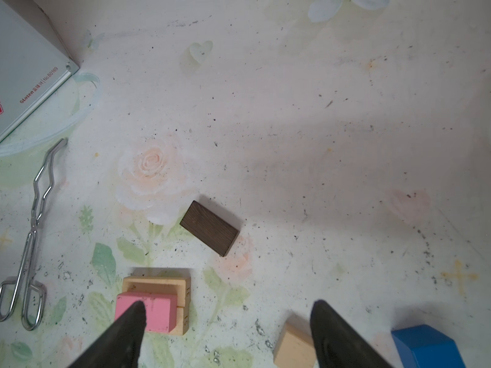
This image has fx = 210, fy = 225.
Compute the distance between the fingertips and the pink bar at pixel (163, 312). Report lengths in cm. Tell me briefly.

Roughly 13.1 cm.

